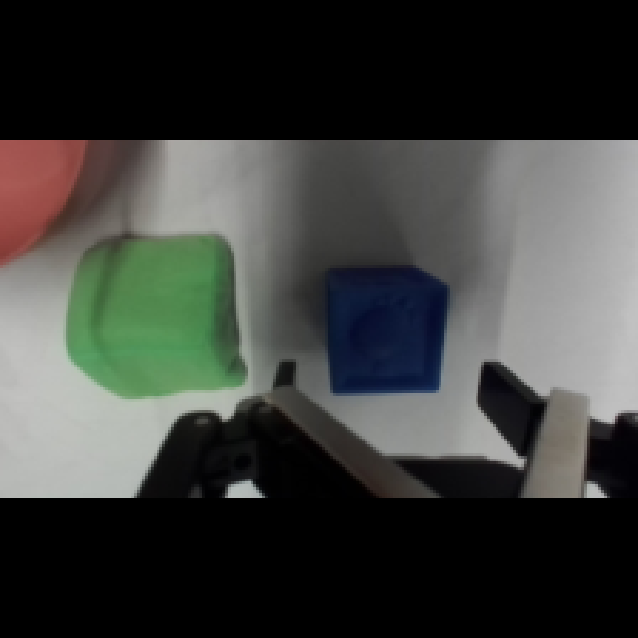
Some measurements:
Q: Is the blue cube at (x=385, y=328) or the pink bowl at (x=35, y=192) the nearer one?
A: The blue cube
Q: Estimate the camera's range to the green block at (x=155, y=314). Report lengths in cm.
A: Roughly 16.9 centimetres
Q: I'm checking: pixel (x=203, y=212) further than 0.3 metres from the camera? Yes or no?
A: No
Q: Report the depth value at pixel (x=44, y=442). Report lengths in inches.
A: Roughly 9.2 inches
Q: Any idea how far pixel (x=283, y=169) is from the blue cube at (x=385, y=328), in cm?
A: Roughly 10.5 centimetres
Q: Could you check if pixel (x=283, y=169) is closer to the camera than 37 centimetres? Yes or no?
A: Yes
